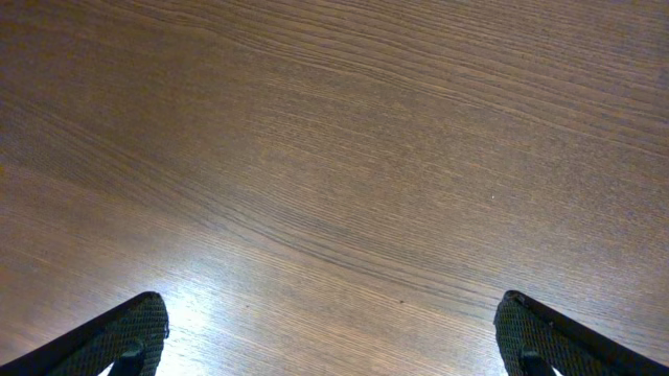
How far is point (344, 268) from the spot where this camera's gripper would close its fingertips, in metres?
0.219

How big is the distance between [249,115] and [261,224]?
10.1 cm

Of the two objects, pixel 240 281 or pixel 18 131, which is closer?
pixel 240 281

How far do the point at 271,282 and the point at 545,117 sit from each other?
0.905ft

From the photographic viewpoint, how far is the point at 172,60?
31.6cm

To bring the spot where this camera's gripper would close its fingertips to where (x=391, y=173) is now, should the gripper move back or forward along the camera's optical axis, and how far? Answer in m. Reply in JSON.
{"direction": "forward", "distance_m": 0.196}

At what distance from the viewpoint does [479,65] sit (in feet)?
0.880

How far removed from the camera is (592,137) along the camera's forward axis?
10.23 inches

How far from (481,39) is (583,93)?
0.289 ft

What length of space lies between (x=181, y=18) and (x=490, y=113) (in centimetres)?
28.5

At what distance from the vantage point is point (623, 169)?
258mm

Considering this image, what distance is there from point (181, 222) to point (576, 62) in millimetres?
369

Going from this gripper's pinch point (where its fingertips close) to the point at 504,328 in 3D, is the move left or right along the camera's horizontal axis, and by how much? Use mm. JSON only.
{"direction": "right", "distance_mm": 47}

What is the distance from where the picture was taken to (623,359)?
5.9 cm

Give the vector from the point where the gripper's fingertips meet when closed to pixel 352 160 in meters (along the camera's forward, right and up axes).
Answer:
(0.201, 0.016, 0.059)

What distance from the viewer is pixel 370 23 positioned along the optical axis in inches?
11.00

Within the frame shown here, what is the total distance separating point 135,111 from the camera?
12.96 inches

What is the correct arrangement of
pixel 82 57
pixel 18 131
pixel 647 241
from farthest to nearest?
pixel 18 131 > pixel 82 57 > pixel 647 241

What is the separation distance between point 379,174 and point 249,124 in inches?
4.99

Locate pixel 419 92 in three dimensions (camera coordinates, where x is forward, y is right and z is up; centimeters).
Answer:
(27.9, 6.9, 8.0)

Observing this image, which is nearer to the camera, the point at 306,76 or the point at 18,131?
the point at 306,76

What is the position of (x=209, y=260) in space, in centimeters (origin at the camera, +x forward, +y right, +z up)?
(33.4, -12.5, -7.1)

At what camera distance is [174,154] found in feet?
1.074

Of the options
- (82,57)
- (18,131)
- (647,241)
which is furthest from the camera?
(18,131)

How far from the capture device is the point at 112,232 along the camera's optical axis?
1.154ft

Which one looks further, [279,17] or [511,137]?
[279,17]

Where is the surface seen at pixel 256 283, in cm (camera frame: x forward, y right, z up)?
(32.8, -7.7, -9.2)
